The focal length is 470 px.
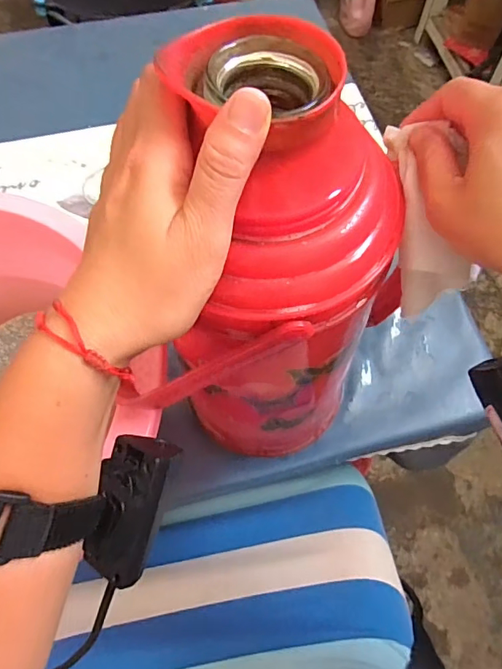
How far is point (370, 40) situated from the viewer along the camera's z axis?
5.234 feet

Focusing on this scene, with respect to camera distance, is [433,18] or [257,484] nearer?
[257,484]

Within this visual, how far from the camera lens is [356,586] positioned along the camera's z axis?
0.490m

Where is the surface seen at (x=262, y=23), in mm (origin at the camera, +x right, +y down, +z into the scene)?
(5, -135, 206)

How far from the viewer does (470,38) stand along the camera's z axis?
1.384 meters

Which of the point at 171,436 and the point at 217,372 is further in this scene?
the point at 171,436

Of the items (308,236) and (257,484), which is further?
(257,484)

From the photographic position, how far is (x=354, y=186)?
22.6cm

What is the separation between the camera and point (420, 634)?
45.4cm

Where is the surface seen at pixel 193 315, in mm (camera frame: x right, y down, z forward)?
(-24, -8, 197)

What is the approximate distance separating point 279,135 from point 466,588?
1.059m

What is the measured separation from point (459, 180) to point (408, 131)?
6.4 centimetres

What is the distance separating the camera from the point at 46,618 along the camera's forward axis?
0.674 feet

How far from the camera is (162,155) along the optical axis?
194mm

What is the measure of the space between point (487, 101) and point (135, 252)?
0.570 ft

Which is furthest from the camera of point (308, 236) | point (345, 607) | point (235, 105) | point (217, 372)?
point (345, 607)

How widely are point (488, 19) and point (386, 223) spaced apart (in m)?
1.492

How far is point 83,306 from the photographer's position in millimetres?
191

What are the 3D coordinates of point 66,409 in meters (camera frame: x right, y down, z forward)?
(-0.072, 0.029, 0.190)

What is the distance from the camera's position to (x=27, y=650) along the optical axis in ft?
0.648

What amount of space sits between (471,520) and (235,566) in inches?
28.03

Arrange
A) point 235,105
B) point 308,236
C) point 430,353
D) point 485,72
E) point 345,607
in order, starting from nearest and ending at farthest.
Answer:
point 235,105, point 308,236, point 345,607, point 430,353, point 485,72

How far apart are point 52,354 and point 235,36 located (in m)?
0.156
